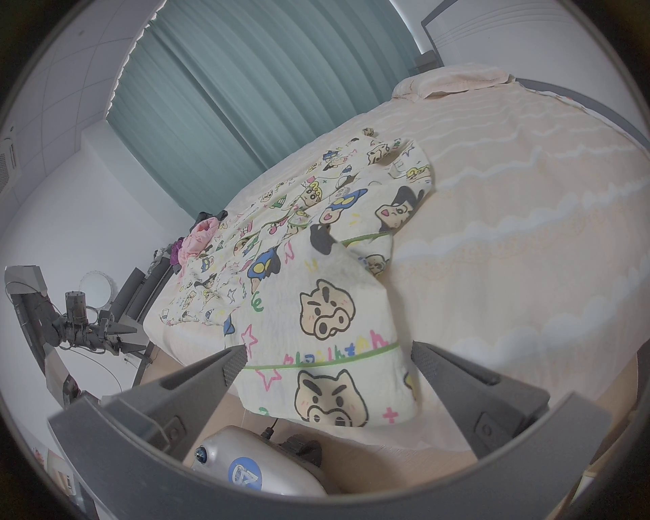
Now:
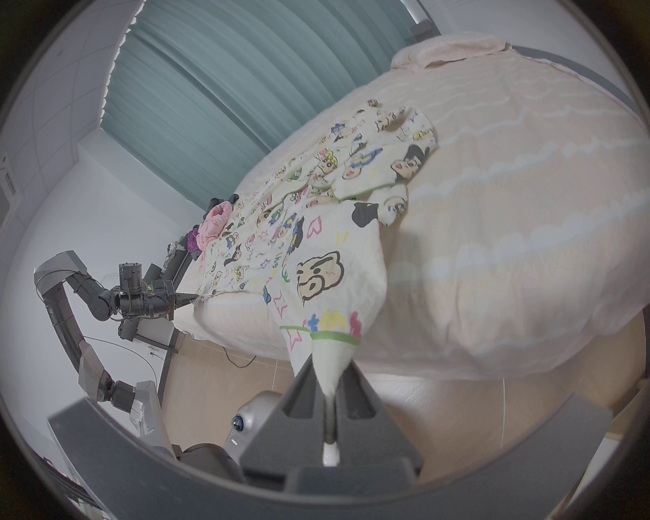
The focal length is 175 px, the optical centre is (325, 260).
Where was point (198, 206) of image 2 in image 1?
[190, 215]
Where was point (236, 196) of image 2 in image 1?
[224, 213]
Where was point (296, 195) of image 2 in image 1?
[275, 226]
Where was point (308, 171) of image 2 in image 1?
[292, 200]
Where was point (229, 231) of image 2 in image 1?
[206, 253]
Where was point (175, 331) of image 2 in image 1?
[150, 342]
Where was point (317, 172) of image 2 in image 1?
[299, 203]
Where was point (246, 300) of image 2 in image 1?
[208, 339]
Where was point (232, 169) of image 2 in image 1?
[227, 183]
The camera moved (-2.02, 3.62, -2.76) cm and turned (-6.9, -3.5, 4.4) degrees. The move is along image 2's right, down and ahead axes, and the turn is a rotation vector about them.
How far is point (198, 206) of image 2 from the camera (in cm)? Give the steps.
Same point in image 1: (190, 215)
Lens distortion: too large to triangulate
Depth: about 235.1 cm
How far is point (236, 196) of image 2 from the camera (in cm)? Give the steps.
Same point in image 1: (224, 213)
Lens distortion: too large to triangulate
Depth: about 90.7 cm
